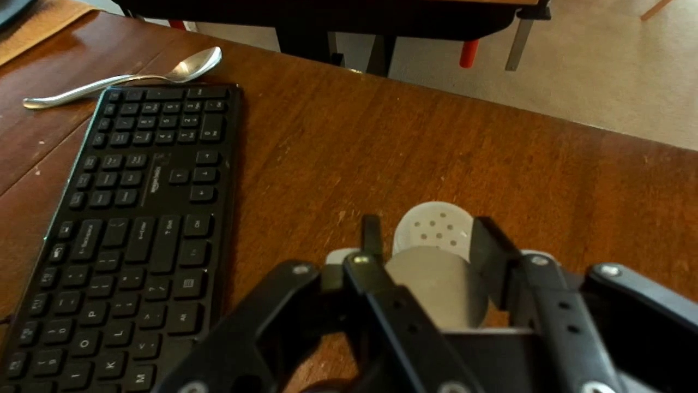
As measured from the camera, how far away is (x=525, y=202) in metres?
0.320

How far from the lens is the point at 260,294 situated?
0.106m

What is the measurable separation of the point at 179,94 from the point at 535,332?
0.379 meters

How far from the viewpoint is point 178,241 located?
0.294 metres

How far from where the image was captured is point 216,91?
1.267ft

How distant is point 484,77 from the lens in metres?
1.531

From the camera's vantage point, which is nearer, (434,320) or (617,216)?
(434,320)

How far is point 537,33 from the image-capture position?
166.4cm

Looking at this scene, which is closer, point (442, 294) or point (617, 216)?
point (442, 294)

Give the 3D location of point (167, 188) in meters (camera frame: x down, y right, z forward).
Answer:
(-0.008, -0.148, 0.322)

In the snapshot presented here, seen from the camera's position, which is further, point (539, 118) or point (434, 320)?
point (539, 118)

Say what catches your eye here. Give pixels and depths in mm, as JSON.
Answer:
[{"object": "lid", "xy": [433, 287], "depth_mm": 154}]

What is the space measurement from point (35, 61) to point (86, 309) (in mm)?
358

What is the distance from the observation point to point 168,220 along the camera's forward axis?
301mm

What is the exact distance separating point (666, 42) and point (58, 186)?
2.032 meters

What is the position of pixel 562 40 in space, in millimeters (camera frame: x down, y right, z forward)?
(-644, 857, 1633)

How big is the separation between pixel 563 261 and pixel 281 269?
0.246 m

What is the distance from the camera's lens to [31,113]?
407 mm
